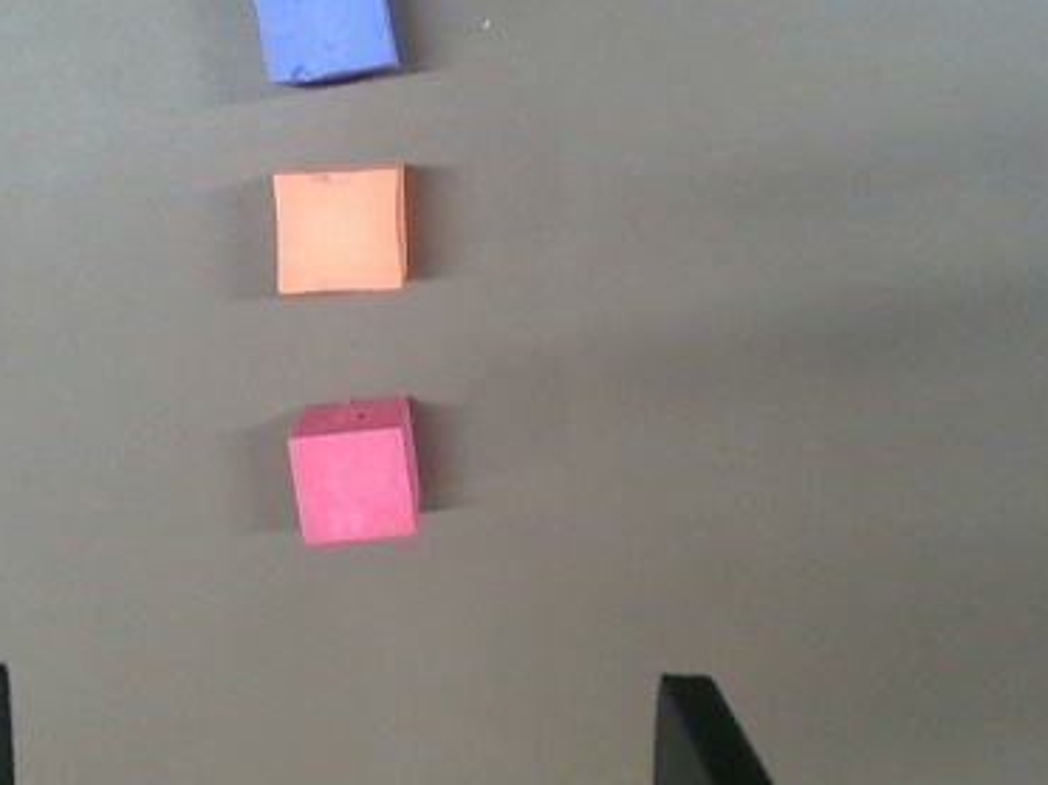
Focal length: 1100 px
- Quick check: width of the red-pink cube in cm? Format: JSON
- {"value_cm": 6.2}
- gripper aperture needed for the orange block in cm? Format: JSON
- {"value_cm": 6.3}
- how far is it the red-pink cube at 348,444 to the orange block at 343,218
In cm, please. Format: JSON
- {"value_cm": 11.5}
